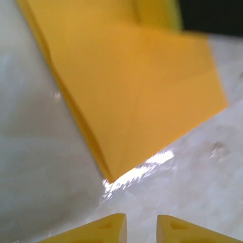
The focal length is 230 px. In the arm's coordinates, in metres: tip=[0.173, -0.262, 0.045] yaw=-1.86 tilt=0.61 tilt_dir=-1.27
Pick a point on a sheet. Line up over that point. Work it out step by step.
Sheet: pixel (138, 87)
Spot straight below the gripper: (108, 196)
Offset right in the picture ≈ 0.017 m
Offset up in the picture ≈ 0.059 m
Picture right, in the arm's axes = (cos(yaw), sin(yaw)) = (cos(-1.86), sin(-1.86)) = (-0.285, -0.958)
Picture up, in the arm's axes = (-sin(yaw), cos(yaw)) = (0.958, -0.285)
Move = offset right × picture right + offset up × picture up = 0.017 × (-0.285, -0.958) + 0.059 × (0.958, -0.285) = (0.052, -0.033) m
New position = tip + move = (0.173, -0.262) + (0.052, -0.033) = (0.225, -0.295) m
Length of the move = √(0.052² + (-0.033)²) = 0.062 m
Already lined up (within 0.02 m)? 0.062 ≥ 0.02, so no
